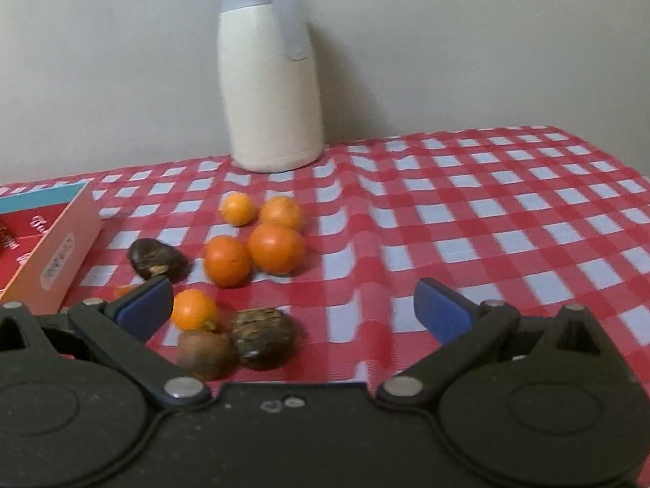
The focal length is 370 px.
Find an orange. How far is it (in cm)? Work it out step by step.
Pixel: (228, 260)
Edges: (214, 237), (238, 284)
Size in pixels = sqrt((238 - 214)**2 + (284 - 237)**2) = 53 px
Actual size ~ 3.9 cm
Depth = focal length * actual size / size in pixels = 370 * 3.9 / 53 = 27.2 cm
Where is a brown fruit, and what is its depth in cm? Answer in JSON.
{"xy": [205, 355], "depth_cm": 19.0}
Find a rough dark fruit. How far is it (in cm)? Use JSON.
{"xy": [264, 334], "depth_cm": 20.1}
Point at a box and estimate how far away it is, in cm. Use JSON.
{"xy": [22, 246], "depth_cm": 35.8}
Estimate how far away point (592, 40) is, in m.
0.495
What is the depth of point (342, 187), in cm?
38.7
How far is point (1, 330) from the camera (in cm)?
6.4
